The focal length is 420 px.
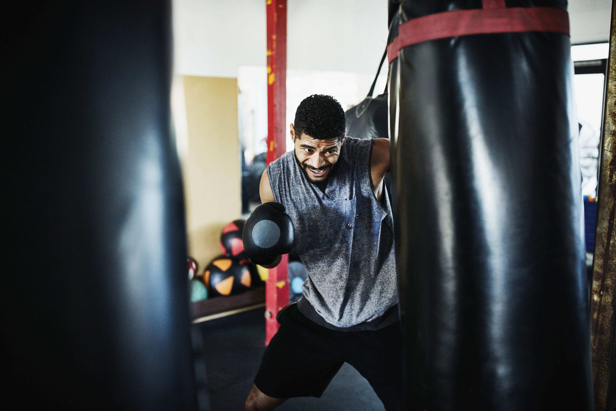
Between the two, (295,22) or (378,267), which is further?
(295,22)

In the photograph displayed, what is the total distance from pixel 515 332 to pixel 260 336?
8.71 feet

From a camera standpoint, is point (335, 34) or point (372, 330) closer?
point (372, 330)

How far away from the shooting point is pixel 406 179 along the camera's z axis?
2.46 ft

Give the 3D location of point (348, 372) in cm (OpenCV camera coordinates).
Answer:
(26, 106, 265)

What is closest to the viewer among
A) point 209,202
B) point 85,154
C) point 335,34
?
point 85,154

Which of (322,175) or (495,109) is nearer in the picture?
(495,109)

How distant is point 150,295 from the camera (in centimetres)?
29

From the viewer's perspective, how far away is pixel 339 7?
446 cm

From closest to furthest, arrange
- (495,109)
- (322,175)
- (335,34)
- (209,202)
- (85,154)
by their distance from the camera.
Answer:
(85,154) → (495,109) → (322,175) → (209,202) → (335,34)

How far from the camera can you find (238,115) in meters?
3.85

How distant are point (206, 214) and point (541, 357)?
3397 millimetres

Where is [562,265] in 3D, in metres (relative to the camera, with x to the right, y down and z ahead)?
(0.42, 0.10, 0.69)

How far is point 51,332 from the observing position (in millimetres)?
266

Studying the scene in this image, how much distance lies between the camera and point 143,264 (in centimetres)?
29

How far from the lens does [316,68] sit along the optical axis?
179 inches

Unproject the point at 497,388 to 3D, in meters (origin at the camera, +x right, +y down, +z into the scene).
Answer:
(0.32, 0.30, 0.69)

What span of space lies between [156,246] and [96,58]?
0.13m

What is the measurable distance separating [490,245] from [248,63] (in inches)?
148

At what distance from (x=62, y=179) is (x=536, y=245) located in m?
0.67

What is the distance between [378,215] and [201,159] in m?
2.54

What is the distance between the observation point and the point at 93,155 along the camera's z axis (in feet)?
0.89

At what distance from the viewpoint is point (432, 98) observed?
0.69 m
